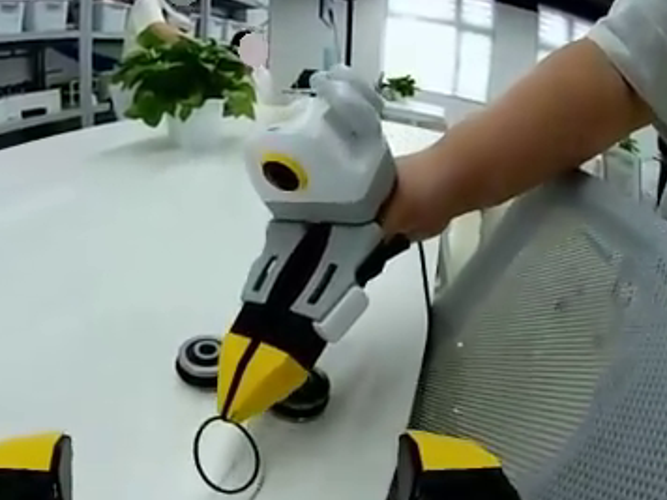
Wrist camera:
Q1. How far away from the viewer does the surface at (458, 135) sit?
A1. 28.1 cm

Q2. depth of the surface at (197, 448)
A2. 20.0 cm

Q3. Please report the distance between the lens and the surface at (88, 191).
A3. 57.5 cm

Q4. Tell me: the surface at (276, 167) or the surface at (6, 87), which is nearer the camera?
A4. the surface at (276, 167)

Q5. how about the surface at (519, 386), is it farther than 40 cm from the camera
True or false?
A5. false

